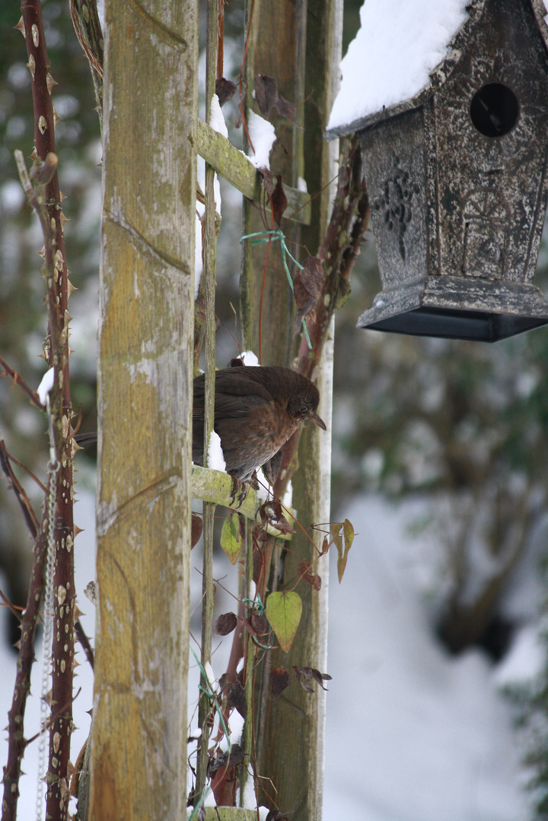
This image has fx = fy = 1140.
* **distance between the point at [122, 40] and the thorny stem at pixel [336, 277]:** 38.6 cm
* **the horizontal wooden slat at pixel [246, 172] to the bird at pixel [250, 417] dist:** 21.8 cm
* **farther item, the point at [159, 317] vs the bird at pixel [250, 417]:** the bird at pixel [250, 417]
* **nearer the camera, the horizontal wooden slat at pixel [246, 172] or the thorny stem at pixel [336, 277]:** the horizontal wooden slat
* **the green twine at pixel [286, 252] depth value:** 104.9 cm
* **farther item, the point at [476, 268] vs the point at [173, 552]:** the point at [476, 268]
